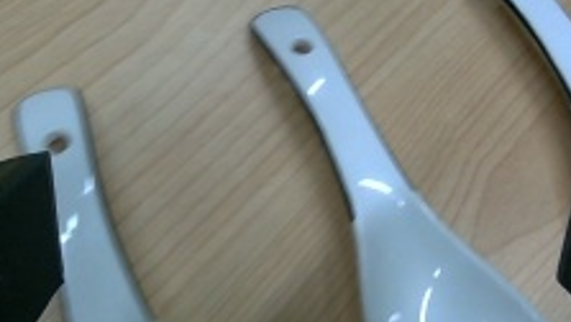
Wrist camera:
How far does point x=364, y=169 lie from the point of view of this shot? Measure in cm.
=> 14.2 cm
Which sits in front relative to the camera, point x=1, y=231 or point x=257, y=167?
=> Point x=1, y=231
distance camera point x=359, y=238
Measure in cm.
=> 13.6 cm
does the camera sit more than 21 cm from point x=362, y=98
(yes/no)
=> No
